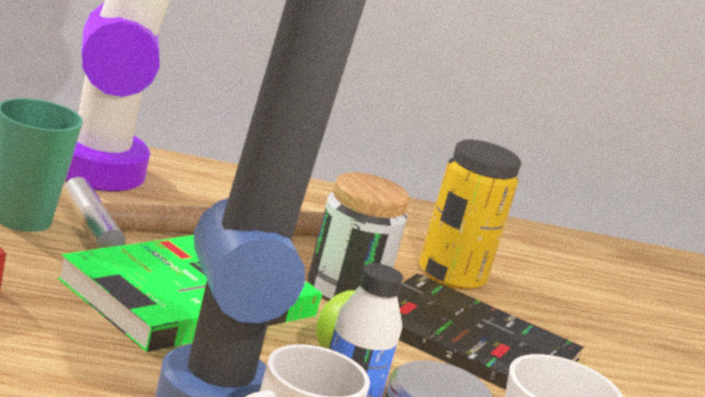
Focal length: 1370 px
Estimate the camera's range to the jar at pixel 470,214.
About 1.3 m.
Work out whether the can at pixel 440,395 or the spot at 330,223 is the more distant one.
The spot at 330,223.
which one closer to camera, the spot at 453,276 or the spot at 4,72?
The spot at 453,276.
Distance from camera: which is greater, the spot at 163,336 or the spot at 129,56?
The spot at 129,56.
